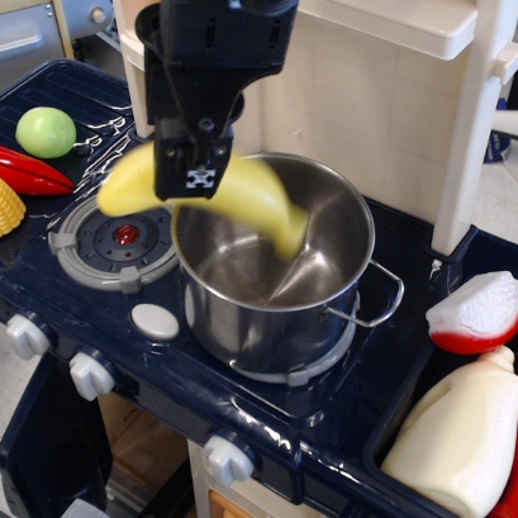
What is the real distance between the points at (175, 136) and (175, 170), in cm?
1.7
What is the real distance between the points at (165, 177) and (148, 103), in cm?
6.6
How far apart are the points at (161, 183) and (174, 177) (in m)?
0.009
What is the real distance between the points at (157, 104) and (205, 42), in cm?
8.2
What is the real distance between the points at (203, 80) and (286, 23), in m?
0.038
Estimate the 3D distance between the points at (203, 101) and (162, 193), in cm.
5.3
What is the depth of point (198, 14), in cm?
27.3
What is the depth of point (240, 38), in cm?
28.6
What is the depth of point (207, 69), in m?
0.293
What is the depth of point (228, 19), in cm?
27.8
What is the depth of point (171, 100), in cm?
35.9
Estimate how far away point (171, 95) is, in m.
0.356
